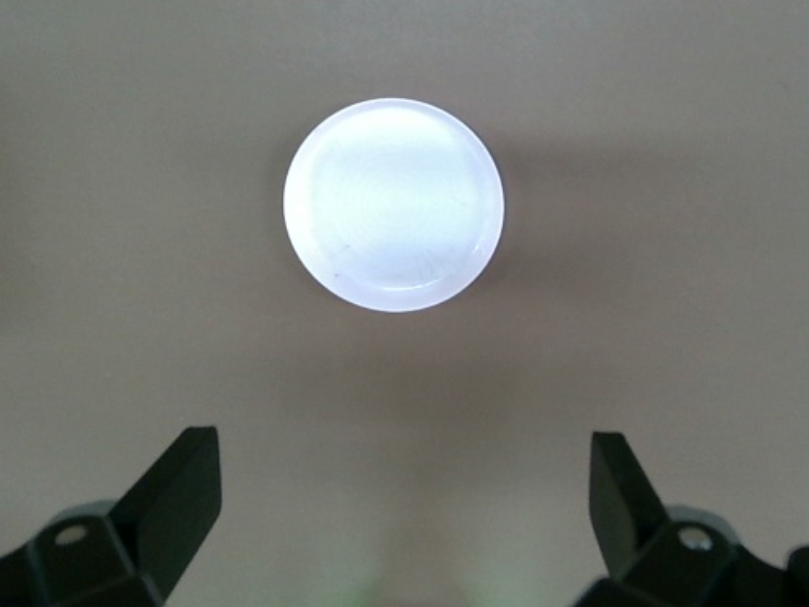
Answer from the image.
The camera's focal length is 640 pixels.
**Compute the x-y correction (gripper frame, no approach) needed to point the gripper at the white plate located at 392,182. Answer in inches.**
left by 1.5 in / up by 1.8 in

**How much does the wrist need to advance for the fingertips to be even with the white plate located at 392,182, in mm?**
384 mm

